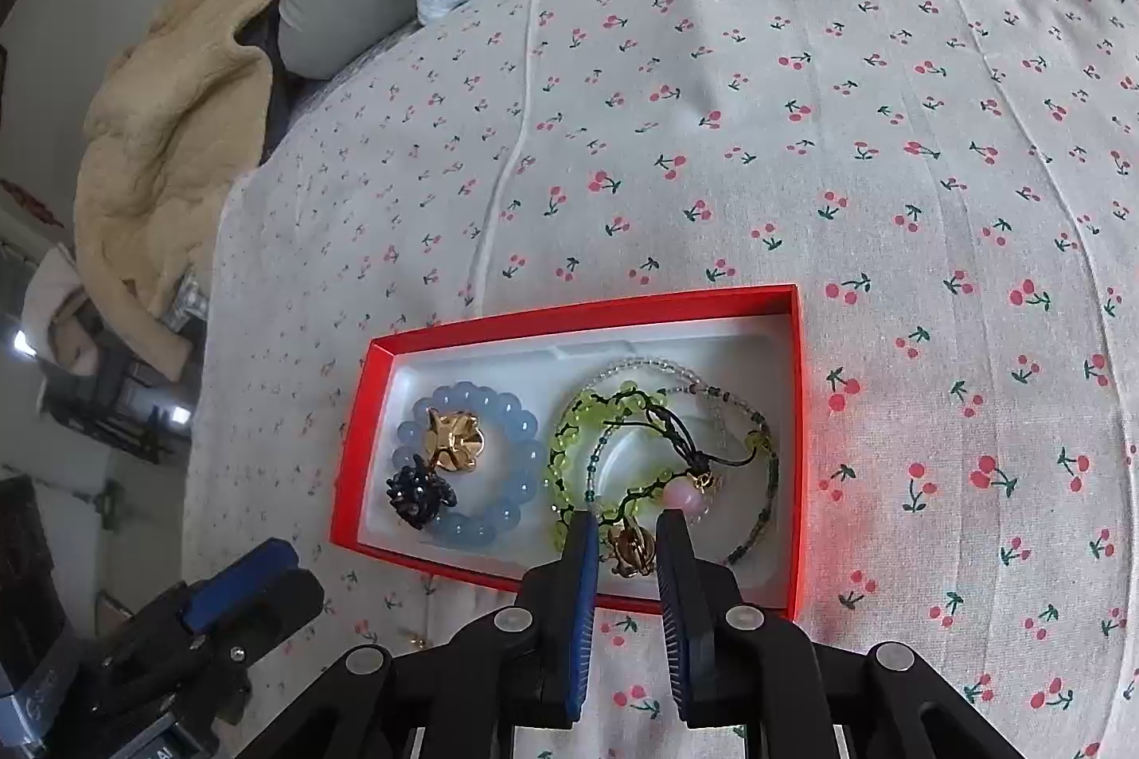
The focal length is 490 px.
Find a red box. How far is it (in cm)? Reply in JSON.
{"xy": [743, 302], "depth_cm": 14.1}
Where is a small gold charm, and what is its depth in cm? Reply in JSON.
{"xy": [455, 438], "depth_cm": 17.6}
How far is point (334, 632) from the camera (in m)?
0.221
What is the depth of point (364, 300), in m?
0.292
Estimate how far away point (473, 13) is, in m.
0.315
